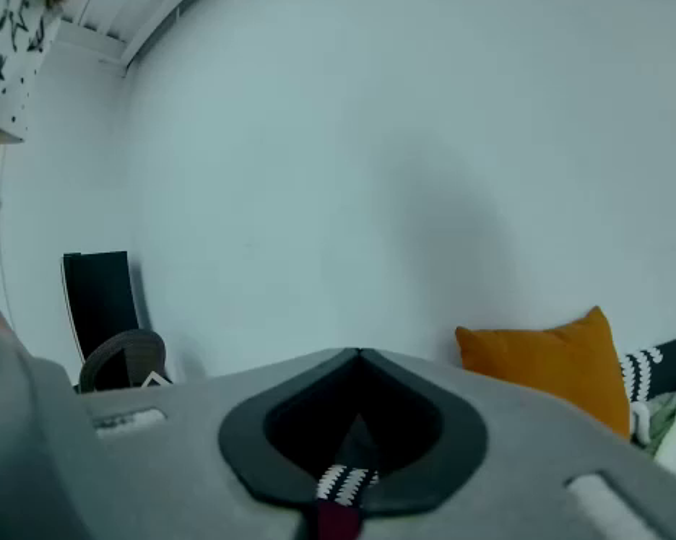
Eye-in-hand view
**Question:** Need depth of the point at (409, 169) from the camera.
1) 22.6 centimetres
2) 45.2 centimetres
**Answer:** 2

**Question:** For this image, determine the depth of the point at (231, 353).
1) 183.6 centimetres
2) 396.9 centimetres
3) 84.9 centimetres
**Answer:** 3

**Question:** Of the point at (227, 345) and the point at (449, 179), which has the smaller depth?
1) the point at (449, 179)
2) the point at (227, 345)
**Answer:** 1

